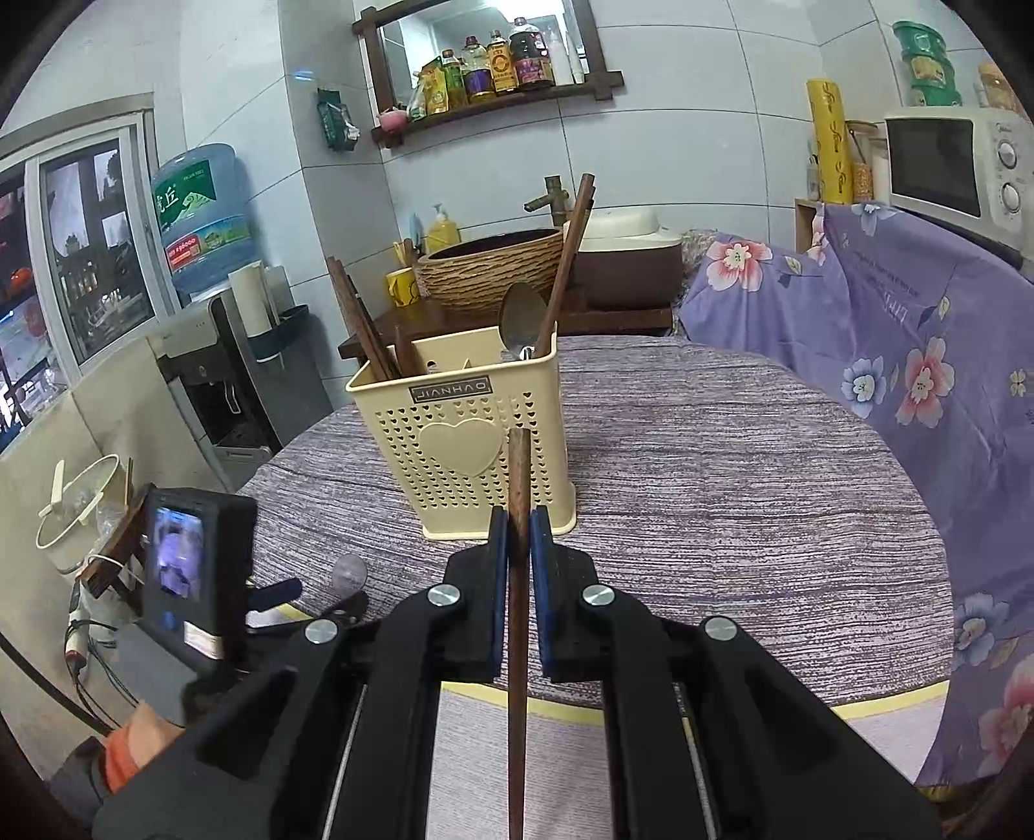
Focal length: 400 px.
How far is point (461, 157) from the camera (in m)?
1.037
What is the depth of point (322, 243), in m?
0.869
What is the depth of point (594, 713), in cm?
18.4
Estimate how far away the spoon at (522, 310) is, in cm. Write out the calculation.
True span ≈ 5.1 cm
Opposite edges: (509, 352), (530, 286)
Span in the image = sqrt((530 - 509)^2 + (352 - 286)^2) = 69 px
Distance = focal length * true span / span in the image = 400 * 5.1 / 69 = 29.6 cm
